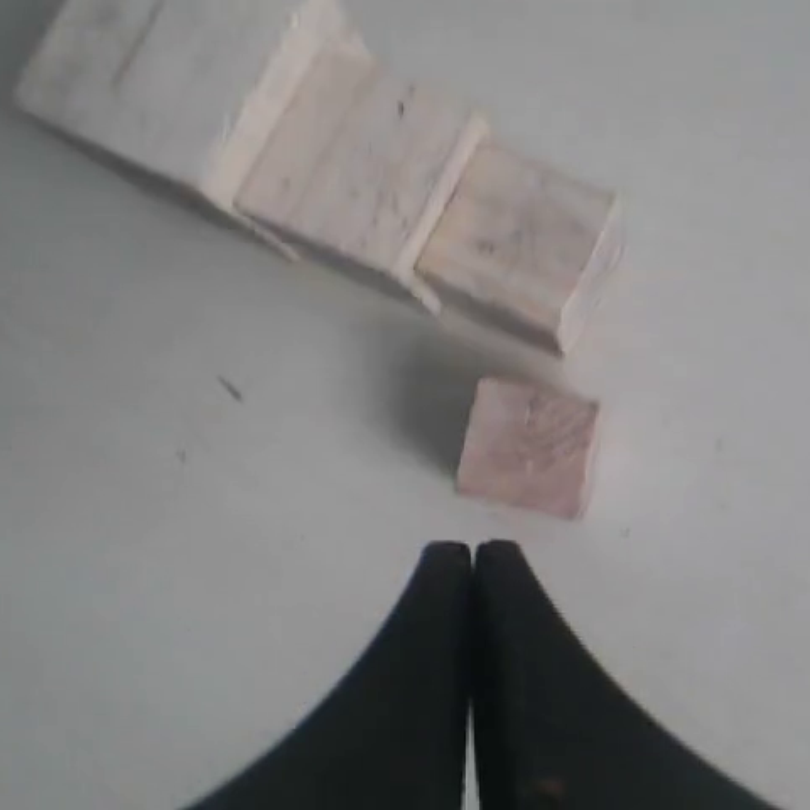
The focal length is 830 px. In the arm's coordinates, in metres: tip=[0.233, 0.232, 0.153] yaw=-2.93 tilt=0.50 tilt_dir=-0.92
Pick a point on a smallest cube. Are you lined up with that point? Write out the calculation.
Smallest cube: pixel (529, 446)
Where the gripper would land: (563, 527)
Error right in the picture ≈ -0.010 m
Error up in the picture ≈ 0.024 m
Picture right, in the arm's axes = (cos(yaw), sin(yaw)) = (cos(-2.93), sin(-2.93)) = (-0.978, -0.210)
Picture up, in the arm's axes = (-sin(yaw), cos(yaw)) = (0.210, -0.978)
Move = error right * picture right + error up * picture up = -0.010 * (-0.978, -0.210) + 0.024 * (0.210, -0.978) = (0.015, -0.021) m
Goal = tip + move = (0.233, 0.232) + (0.015, -0.021) = (0.248, 0.211) m
Length of the move = sqrt(0.015^2 + (-0.021)^2) = 0.026 m
Lined up (within 0.02 m)? 0.026 >= 0.02, so no
